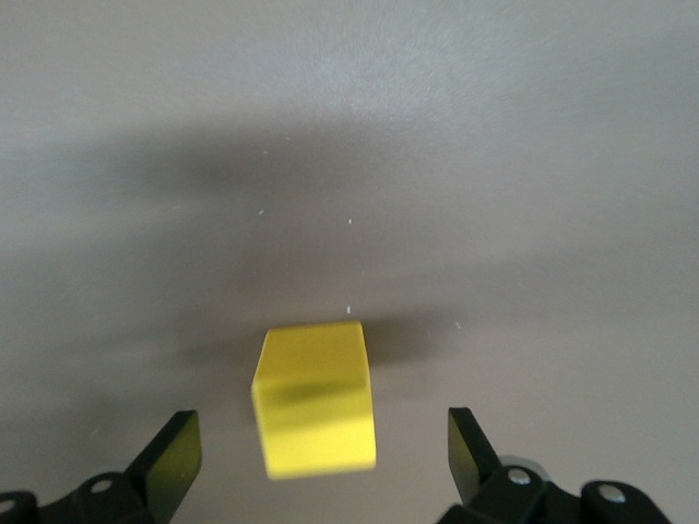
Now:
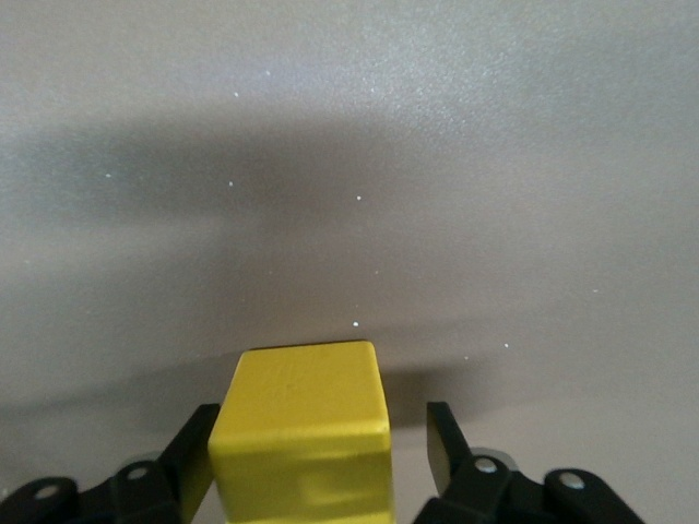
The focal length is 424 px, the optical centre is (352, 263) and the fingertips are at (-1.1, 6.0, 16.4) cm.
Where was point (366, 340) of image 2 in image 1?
[356, 319]
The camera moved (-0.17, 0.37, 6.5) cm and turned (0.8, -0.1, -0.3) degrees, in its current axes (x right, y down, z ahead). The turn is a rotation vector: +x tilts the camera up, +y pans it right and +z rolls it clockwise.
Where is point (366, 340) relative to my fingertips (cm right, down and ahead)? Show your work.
Same point in image 1: (356, 319)
Lens distortion: small
Corrected for the turn = (356, 319) rotated by (-0.8, 0.1, 0.3) degrees = (356, 325)
Parallax in y = 325 - 340 = -15 px
Pixels from centre = 325 - 263 = 62 px
Depth = (focal length * move down - pixels from centre * move ahead) / parallax = (424 * 0.37 - 62 * 6.5) / (-15) = (156.88 - 403) / (-15) = -246.12 / (-15) = 16.4 cm
Right of the camera = (x - centre x) * depth / focal length = (366 - 352) * 16.4 / 424 = 0.5 cm
Down from the camera = (y - centre y) * depth / focal length = (340 - 263) * 16.4 / 424 = 3.0 cm
From the fingertips = (right, down, depth) - fingertips = (0.5, 3.0, 16.4) - (-1.1, 6.0, 16.4) = (1.6, -3.0, 0.0) cm
Between the fingers? no
